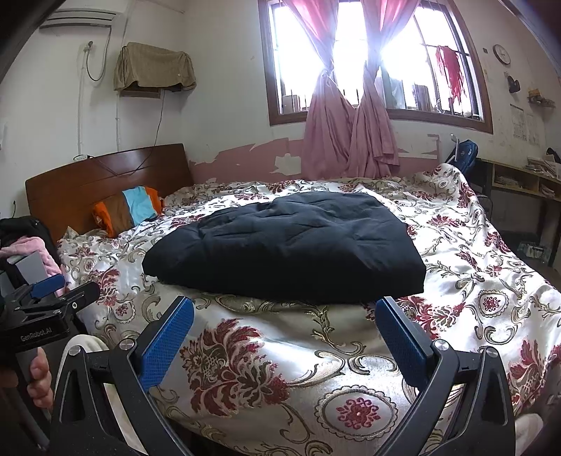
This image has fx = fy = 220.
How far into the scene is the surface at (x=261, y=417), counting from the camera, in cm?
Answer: 17.8 centimetres
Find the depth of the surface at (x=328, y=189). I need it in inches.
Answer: 46.5 inches
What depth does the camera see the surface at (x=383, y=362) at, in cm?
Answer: 21.0 centimetres
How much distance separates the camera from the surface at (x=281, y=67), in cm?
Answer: 133.6 centimetres
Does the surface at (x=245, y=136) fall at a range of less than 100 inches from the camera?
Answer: yep
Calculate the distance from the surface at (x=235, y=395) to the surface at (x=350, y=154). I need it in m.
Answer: 1.455 metres
